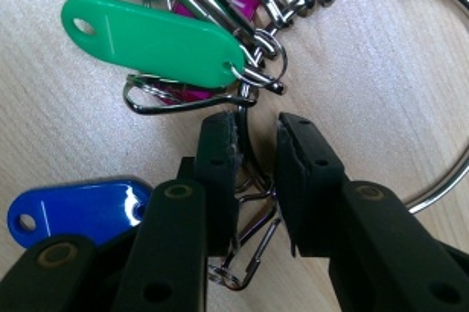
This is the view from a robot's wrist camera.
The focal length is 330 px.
Horizontal centring requires the green tag @ (x=162, y=43) to move toward the right.
Shifting the blue tag @ (x=92, y=210) onto where the green tag @ (x=162, y=43) is means going, along the camera's axes, 2.8cm right, 4.8cm up and 2.5cm back.
